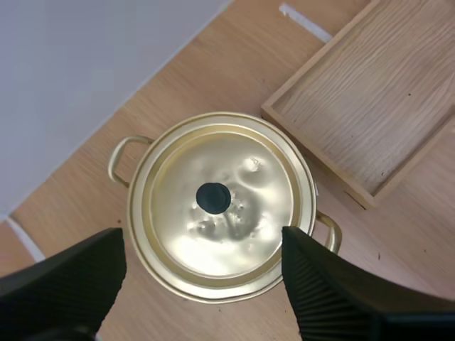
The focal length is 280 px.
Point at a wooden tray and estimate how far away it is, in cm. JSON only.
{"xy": [365, 109], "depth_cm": 35.2}
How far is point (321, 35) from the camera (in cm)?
40.9
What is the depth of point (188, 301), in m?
0.344
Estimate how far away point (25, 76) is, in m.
0.256
